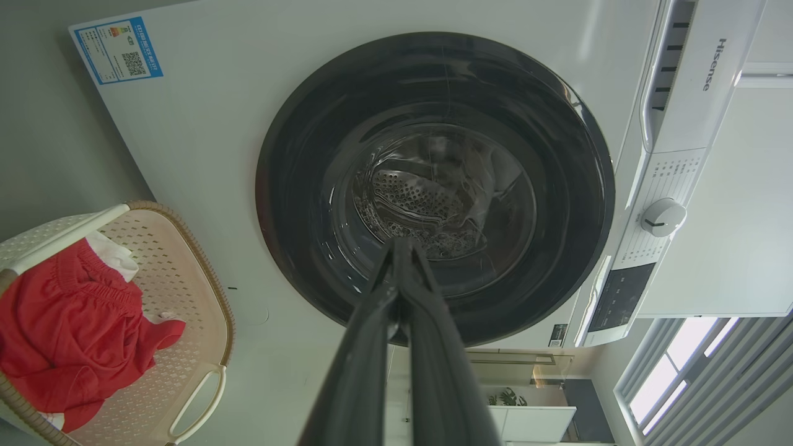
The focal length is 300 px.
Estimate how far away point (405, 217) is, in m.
0.497
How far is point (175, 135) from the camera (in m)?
0.413
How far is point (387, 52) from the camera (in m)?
0.315
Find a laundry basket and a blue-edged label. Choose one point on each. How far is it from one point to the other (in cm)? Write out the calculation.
Laundry basket: pixel (136, 420), depth ≈ 38.6 cm
Blue-edged label: pixel (116, 47), depth ≈ 35.7 cm
Offset in the image plane ≈ 49.1 cm
Depth offset = 38.6 − 35.7 = 2.9 cm
Total distance = √(offset in the image plane² + depth offset²) = √(49.1² + 2.9²) = 49.2 cm
